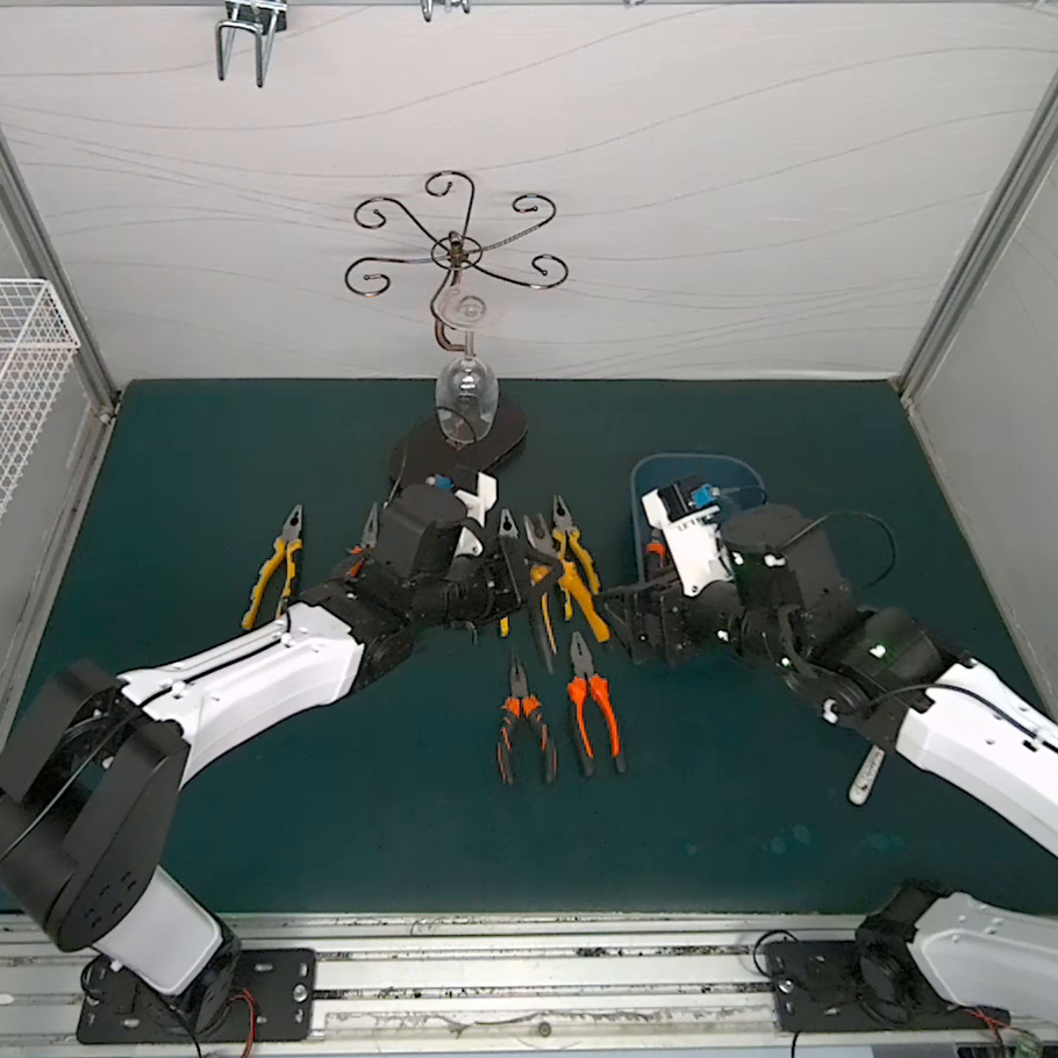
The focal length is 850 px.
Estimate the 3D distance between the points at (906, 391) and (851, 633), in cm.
81.5
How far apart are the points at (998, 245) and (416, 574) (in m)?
0.89
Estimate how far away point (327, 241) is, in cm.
107.9
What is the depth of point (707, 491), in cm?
67.2
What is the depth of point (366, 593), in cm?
69.3
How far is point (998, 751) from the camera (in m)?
0.49
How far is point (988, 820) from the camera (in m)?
0.51
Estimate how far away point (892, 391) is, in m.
1.27
